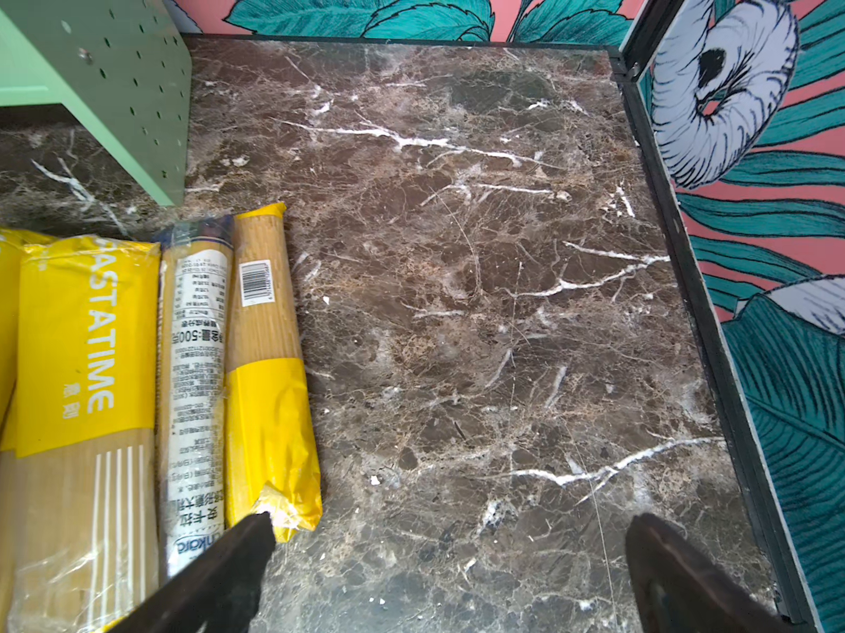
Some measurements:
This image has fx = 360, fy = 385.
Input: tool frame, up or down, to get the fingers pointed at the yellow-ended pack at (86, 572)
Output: down
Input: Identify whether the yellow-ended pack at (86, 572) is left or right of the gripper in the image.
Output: left
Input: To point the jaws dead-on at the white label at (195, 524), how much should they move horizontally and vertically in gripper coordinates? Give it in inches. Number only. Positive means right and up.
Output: [-6.4, -4.9]
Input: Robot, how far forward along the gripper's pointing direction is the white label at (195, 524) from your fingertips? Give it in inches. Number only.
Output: 3.7
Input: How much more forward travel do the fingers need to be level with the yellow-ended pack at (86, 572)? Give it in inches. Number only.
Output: 2.4
